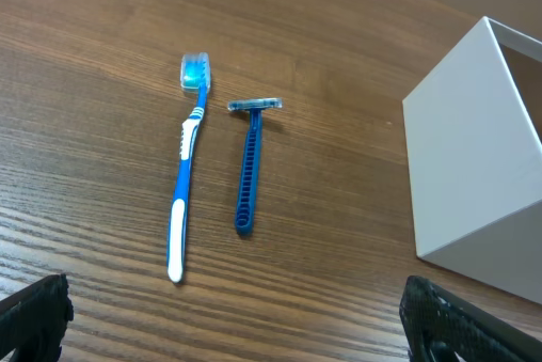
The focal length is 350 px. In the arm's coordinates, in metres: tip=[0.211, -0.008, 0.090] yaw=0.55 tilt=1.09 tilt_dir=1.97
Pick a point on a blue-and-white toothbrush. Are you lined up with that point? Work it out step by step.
Blue-and-white toothbrush: pixel (195, 73)
Where the gripper would land, going straight down: (175, 347)
Error right in the picture ≈ -0.008 m, ignoring height (the point only appears right of the landing spot because of the viewpoint)
Error up in the picture ≈ 0.199 m
Picture right, in the arm's axes = (cos(yaw), sin(yaw)) = (cos(0.55), sin(0.55)) = (0.853, 0.523)
Picture up, in the arm's axes = (-sin(yaw), cos(yaw)) = (-0.523, 0.853)
Move = error right * picture right + error up * picture up = -0.008 * (0.853, 0.523) + 0.199 * (-0.523, 0.853) = (-0.111, 0.166) m
New position = tip + move = (0.211, -0.008) + (-0.111, 0.166) = (0.100, 0.158) m
Length of the move = sqrt((-0.111)^2 + 0.166^2) = 0.200 m
Lined up (within 0.02 m)? 0.200 >= 0.02, so no
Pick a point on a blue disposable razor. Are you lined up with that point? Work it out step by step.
Blue disposable razor: pixel (254, 106)
Where the gripper would land, going straight down: (175, 347)
Error right in the picture ≈ 0.041 m
Error up in the picture ≈ 0.173 m
Picture right, in the arm's axes = (cos(yaw), sin(yaw)) = (cos(0.55), sin(0.55)) = (0.853, 0.523)
Picture up, in the arm's axes = (-sin(yaw), cos(yaw)) = (-0.523, 0.853)
Move = error right * picture right + error up * picture up = 0.041 * (0.853, 0.523) + 0.173 * (-0.523, 0.853) = (-0.056, 0.169) m
New position = tip + move = (0.211, -0.008) + (-0.056, 0.169) = (0.155, 0.161) m
Length of the move = sqrt((-0.056)^2 + 0.169^2) = 0.178 m
Lined up (within 0.02 m)? 0.178 >= 0.02, so no
